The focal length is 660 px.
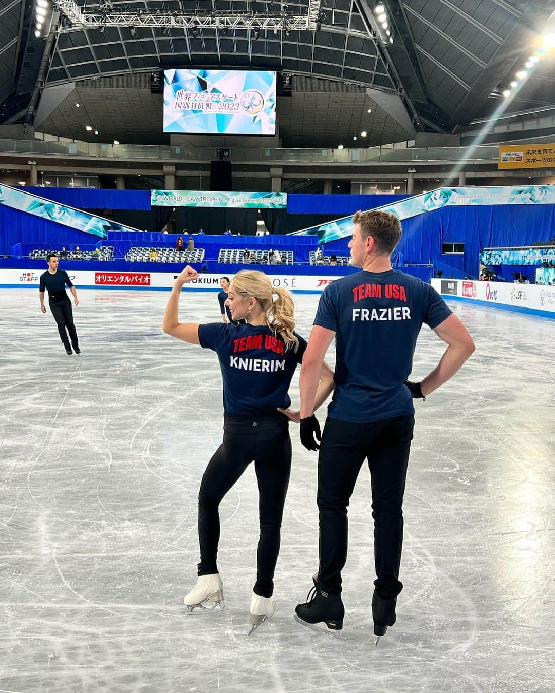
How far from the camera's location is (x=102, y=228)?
127ft

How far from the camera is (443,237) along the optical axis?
37.2m

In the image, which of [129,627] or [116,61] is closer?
[129,627]

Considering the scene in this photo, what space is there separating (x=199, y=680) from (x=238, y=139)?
4982cm

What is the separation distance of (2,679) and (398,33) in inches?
1524

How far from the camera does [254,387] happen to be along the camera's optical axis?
9.78ft

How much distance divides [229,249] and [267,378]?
111 ft

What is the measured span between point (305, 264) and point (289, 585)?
29211 millimetres

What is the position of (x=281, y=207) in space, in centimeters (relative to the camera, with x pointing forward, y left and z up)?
(4309, -29, 913)

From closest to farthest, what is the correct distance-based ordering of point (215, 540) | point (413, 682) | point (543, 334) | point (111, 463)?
point (413, 682), point (215, 540), point (111, 463), point (543, 334)

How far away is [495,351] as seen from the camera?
41.9ft

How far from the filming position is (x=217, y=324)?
307cm

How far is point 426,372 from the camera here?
10.1m

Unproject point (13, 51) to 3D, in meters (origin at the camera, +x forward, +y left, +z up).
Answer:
(39.44, 15.81, 17.72)

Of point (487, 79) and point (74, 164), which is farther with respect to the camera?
point (74, 164)

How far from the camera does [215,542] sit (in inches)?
125

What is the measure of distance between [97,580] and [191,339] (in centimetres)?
140

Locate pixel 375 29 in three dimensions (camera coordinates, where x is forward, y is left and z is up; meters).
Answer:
(36.53, -5.43, 17.61)

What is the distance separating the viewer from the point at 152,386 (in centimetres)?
872

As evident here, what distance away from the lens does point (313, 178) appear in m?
49.7

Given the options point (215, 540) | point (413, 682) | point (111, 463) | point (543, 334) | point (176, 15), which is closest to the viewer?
point (413, 682)

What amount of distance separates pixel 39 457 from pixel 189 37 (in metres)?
42.5

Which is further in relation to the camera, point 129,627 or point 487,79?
point 487,79
